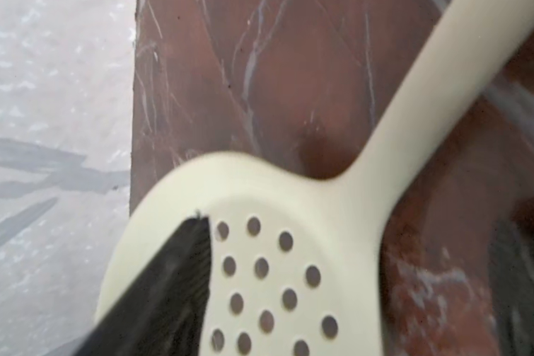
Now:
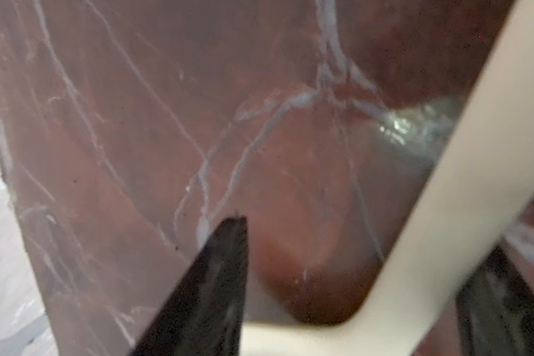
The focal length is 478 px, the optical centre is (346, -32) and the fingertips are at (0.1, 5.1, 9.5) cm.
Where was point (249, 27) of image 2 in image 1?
out of view
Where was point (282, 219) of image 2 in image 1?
[307, 53]
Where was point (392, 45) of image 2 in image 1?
out of view
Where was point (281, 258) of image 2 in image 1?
[297, 98]
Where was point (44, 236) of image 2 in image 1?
[147, 73]
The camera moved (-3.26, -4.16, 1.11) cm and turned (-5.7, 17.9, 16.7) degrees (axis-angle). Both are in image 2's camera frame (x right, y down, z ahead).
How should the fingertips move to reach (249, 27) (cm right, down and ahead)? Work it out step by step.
In image 1: out of view, so can't triangulate
Depth ≈ 10.2 cm
Right of the camera = (x − centre x) × depth / focal length = (249 − 346) × 10.2 / 478 = -2.1 cm
Down from the camera = (y − centre y) × depth / focal length = (27 − (-32)) × 10.2 / 478 = 1.3 cm
From the fingertips = (right, down, depth) − fingertips = (-2.1, 1.3, 10.2) − (0.1, 5.1, 9.5) = (-2.2, -3.8, 0.7) cm
If I closed now, would that point be between the fingertips? no
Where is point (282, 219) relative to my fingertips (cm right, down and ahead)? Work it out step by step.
In image 1: (307, 53)
Lens distortion: small
With the camera's turn undone = (307, 53) rotated by (5.7, -17.9, -16.7) degrees = (173, 40)
Disparity in y = 40 − 219 = -179 px
Pixels from centre = 40 − (-32) = 72 px
Depth = (focal length × move down − pixels from centre × move ahead) / disparity = (478 × (-4.16) − 72 × 1.11) / (-179) = (-1988.48 − 79.92) / (-179) = -2068.4 / (-179) = 11.6 cm
Right of the camera ≈ -1.5 cm
Down from the camera ≈ 5.7 cm
From the fingertips = (right, down, depth) − fingertips = (-1.5, 5.7, 11.6) − (0.1, 5.1, 9.5) = (-1.6, 0.6, 2.1) cm
If I closed now, would that point be between the fingertips? no
